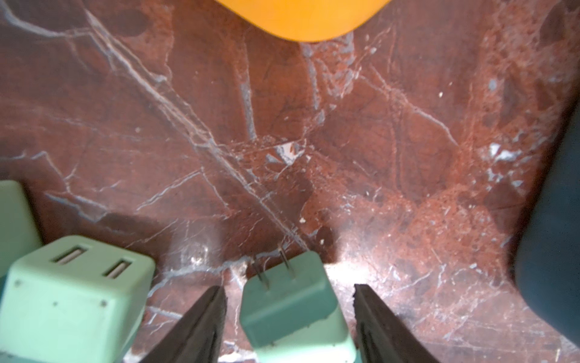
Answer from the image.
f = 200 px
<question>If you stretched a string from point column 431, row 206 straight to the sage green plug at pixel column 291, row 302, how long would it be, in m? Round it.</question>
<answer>0.09 metres</answer>
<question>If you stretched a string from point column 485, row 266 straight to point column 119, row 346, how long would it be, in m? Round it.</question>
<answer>0.19 metres</answer>
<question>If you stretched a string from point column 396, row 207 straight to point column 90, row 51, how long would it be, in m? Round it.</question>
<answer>0.15 metres</answer>
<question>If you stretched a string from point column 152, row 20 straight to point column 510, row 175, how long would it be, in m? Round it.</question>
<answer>0.19 metres</answer>
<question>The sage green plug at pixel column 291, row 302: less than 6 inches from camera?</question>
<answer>yes</answer>
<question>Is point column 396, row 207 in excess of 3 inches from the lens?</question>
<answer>yes</answer>
